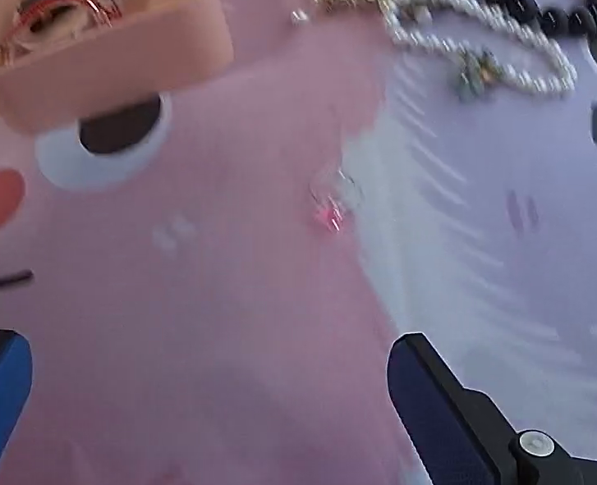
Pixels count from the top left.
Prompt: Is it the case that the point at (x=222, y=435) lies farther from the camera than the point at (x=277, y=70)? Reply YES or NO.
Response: NO

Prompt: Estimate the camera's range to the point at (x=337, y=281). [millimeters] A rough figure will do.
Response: 172 millimeters

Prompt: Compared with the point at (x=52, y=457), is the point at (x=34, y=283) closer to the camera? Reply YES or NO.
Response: NO

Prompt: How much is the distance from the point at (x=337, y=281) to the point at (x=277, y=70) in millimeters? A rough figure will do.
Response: 101 millimeters

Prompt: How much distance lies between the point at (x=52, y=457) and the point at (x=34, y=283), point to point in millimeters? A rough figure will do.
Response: 71 millimeters

